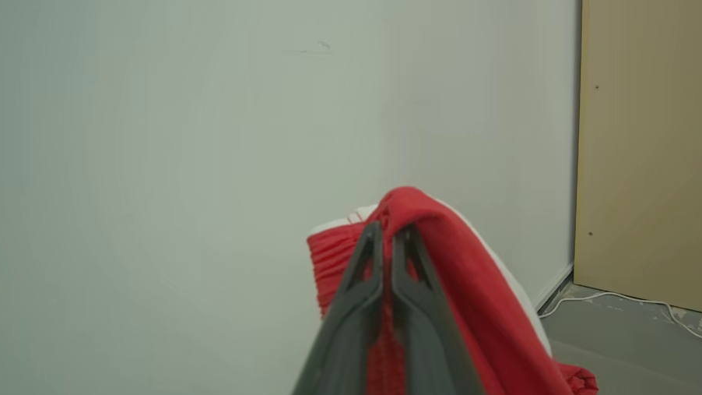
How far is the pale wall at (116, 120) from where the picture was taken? 27.3 cm
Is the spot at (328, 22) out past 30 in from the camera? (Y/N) N
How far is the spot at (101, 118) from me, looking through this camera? 27.3 cm
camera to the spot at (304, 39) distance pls 34.4 cm
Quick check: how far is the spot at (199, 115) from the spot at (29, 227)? 13.7 cm
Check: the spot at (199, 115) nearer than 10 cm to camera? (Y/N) N
